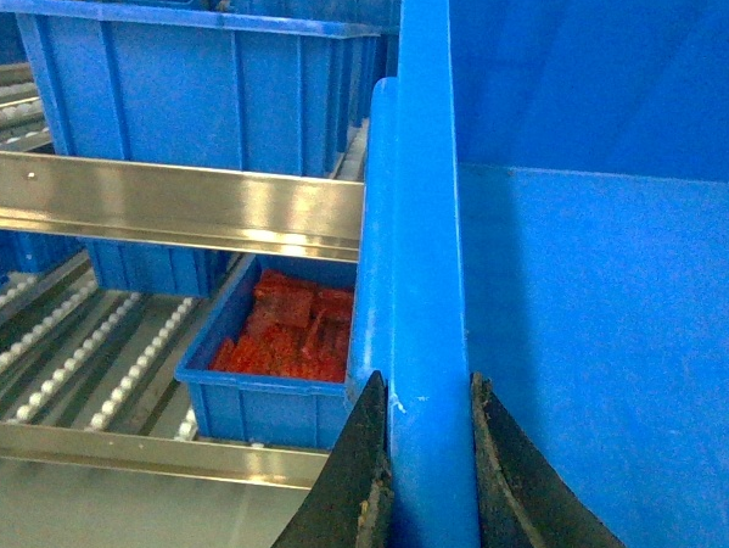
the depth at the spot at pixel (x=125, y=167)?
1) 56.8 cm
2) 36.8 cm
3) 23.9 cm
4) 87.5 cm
1)
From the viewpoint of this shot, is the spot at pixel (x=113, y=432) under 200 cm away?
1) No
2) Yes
2)
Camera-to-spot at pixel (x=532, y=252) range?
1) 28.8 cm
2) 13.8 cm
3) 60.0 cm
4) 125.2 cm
1)
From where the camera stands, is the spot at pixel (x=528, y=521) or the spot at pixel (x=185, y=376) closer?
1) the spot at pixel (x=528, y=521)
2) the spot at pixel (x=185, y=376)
1)
